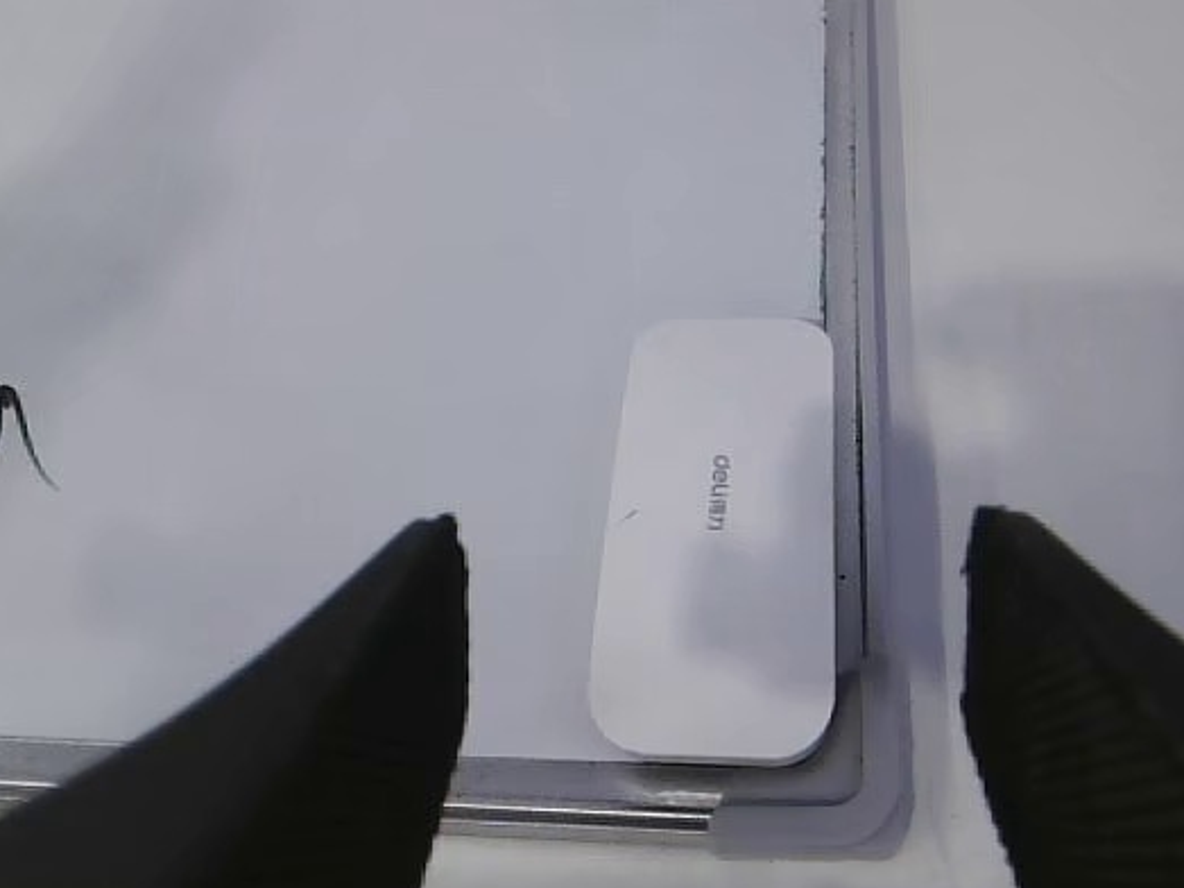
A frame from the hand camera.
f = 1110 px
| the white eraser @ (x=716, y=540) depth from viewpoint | 0.299 meters |
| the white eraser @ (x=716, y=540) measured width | 0.062 meters |
